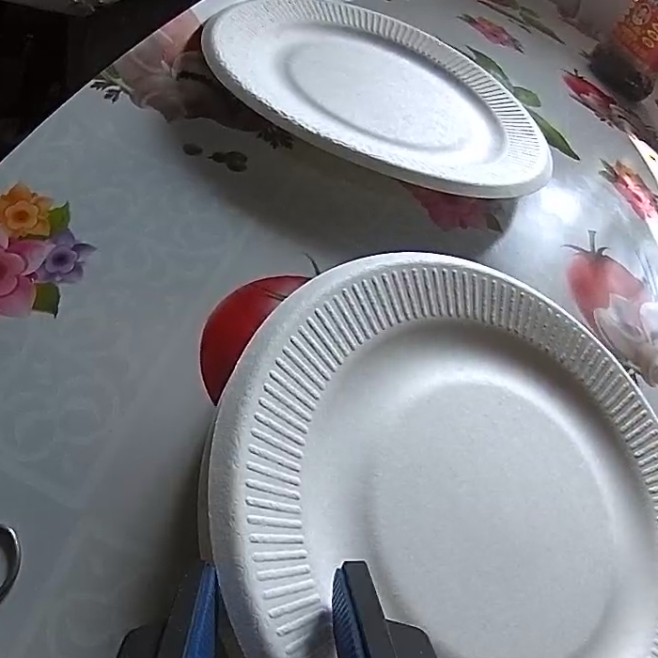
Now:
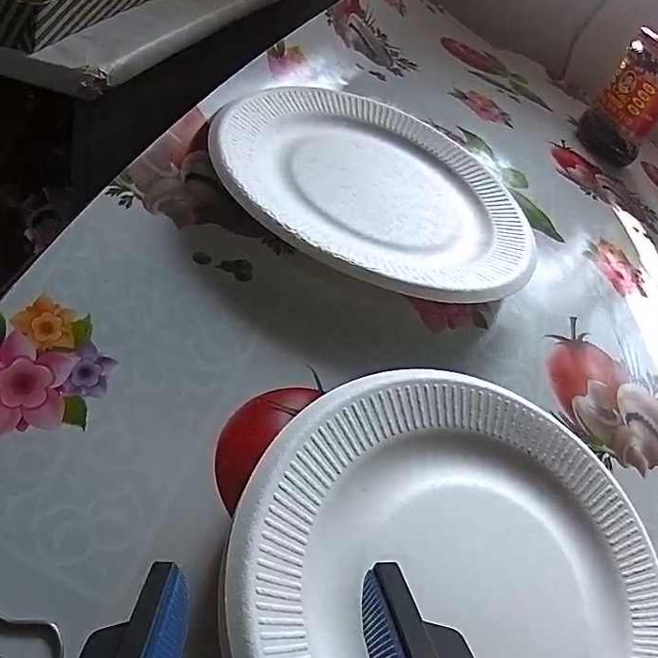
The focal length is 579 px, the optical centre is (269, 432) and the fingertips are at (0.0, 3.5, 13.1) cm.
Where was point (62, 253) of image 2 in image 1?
[41, 142]
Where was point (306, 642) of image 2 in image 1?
[308, 564]
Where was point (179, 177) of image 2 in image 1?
[170, 74]
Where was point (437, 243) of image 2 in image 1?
[446, 144]
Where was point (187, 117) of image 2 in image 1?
[179, 18]
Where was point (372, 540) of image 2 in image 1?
[379, 444]
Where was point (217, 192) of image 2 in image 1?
[211, 88]
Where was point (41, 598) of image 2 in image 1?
out of view
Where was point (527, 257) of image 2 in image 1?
[542, 163]
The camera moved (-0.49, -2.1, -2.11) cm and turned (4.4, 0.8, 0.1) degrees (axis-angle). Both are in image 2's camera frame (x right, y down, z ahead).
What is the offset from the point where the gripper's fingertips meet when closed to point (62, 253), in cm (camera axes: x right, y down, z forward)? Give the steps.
Match in image 1: (41, 142)
Lens distortion: too large to triangulate
Depth ≈ 20.6 cm
Right of the camera ≈ -8.0 cm
Down from the camera ≈ -6.9 cm
Offset = (right, down, depth) − fingertips = (-8.0, -6.9, 20.6) − (0.0, 3.5, 13.1) = (-8.0, -10.4, 7.5) cm
Is that point where the fingertips would close? no
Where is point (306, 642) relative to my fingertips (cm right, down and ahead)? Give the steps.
Match in image 1: (308, 564)
Lens distortion: too large to triangulate
Depth ≈ 15.8 cm
Right of the camera ≈ 1.1 cm
Down from the camera ≈ 6.0 cm
Offset = (right, down, depth) − fingertips = (1.1, 6.0, 15.8) − (0.0, 3.5, 13.1) = (1.1, 2.5, 2.7) cm
Is that point where the fingertips would close? no
